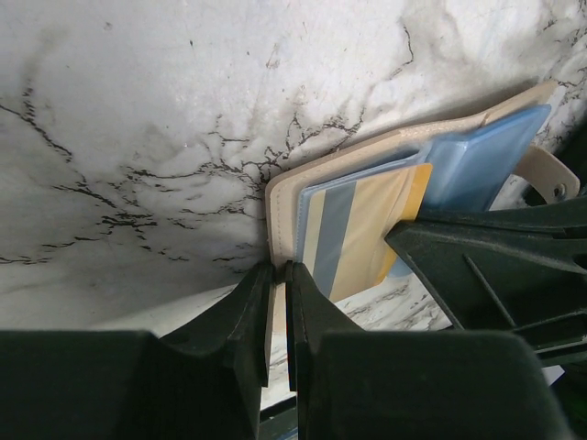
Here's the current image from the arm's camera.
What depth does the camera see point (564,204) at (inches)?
6.7 inches

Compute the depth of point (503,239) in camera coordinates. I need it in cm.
15.6 centimetres

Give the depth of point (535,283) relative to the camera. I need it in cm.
16.6 centimetres

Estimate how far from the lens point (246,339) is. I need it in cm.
7.9 centimetres

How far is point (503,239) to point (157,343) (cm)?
15.8 centimetres

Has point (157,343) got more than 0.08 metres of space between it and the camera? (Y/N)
N

